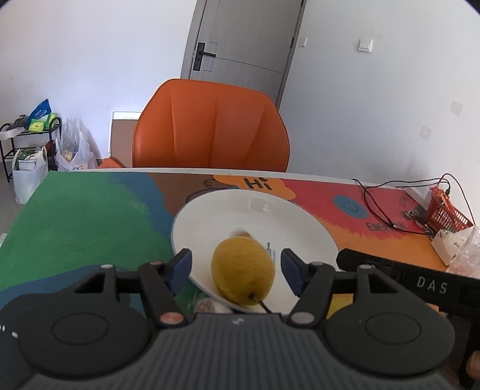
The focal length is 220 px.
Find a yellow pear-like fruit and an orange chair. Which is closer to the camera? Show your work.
Yellow pear-like fruit: at (243, 270), depth ≈ 17.6 cm
Orange chair: at (210, 126), depth ≈ 66.4 cm
Comparison: 17.6 < 66.4
Closer to the camera: yellow pear-like fruit
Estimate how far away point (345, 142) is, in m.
1.148
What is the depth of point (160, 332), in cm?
5.2
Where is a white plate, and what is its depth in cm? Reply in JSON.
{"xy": [210, 210], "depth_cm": 29.2}
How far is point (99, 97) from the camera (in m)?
1.347
